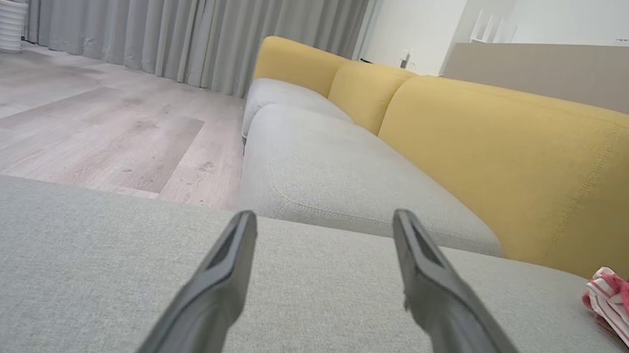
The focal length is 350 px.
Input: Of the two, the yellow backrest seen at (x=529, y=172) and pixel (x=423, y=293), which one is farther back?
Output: The yellow backrest seen at (x=529, y=172)
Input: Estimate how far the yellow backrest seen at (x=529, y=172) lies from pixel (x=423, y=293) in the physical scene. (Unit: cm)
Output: About 87.7 cm
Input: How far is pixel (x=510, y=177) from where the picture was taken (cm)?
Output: About 85.7 cm
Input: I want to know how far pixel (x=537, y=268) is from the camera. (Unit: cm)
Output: About 59.1 cm
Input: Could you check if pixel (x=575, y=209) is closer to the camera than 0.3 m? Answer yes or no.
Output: No
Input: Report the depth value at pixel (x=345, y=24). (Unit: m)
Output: About 3.657 m
